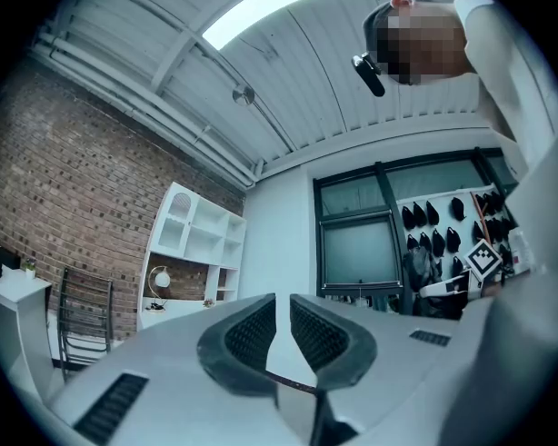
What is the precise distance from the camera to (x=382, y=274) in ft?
3.991

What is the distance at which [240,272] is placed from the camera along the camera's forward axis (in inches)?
72.12

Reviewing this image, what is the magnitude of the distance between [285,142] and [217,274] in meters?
2.029

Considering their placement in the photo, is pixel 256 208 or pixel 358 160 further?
pixel 256 208

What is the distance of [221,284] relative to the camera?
166.1cm

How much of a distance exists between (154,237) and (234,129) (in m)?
1.704

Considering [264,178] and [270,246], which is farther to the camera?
[264,178]

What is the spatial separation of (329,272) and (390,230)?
0.876 m

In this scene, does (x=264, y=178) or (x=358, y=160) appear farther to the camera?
(x=264, y=178)

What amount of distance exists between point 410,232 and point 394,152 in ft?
3.527

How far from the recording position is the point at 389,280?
115.4cm

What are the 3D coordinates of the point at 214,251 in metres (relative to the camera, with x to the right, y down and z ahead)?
(-0.766, 0.337, 1.546)

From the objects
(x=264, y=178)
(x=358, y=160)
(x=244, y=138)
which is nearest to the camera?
(x=358, y=160)

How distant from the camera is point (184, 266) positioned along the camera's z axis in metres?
1.375

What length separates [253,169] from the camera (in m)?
2.272

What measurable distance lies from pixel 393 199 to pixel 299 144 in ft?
4.951

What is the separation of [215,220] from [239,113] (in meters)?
1.455

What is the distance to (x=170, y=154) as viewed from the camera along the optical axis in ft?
4.594

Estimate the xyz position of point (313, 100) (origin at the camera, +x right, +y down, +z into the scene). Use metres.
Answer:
(0.402, -1.444, 1.268)

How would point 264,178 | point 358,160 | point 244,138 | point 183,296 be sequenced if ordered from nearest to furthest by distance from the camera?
point 183,296 → point 358,160 → point 244,138 → point 264,178

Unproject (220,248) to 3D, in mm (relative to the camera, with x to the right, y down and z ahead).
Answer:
(-676, 293, 1506)

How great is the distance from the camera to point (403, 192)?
4.508ft

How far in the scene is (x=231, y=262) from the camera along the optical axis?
1.759 m
